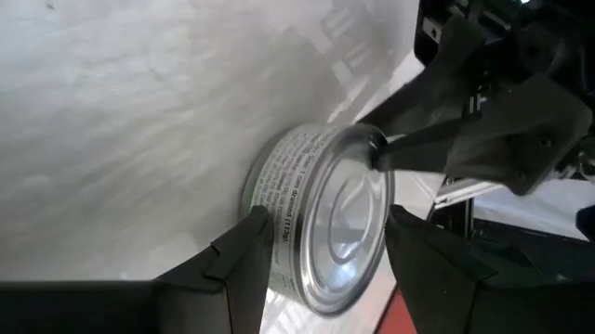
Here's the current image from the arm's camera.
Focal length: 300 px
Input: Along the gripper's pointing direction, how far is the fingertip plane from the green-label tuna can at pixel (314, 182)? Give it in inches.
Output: 0.4 inches more.
